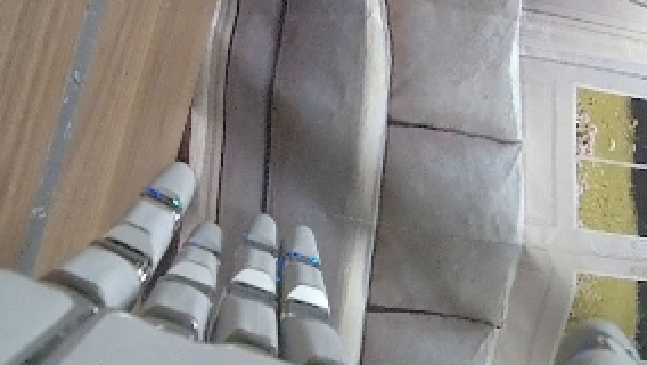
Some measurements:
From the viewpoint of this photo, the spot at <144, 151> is 40.3 centimetres away.
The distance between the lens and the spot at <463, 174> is 52.0 centimetres.
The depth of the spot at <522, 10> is 58.1 centimetres.
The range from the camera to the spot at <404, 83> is 53.3 centimetres.
